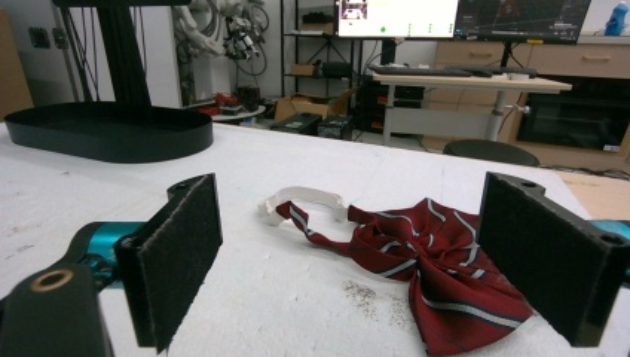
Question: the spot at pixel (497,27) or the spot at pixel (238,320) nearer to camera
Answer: The spot at pixel (238,320).

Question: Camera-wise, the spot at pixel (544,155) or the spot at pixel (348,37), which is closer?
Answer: The spot at pixel (348,37).

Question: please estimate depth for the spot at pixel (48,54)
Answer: 189 cm.

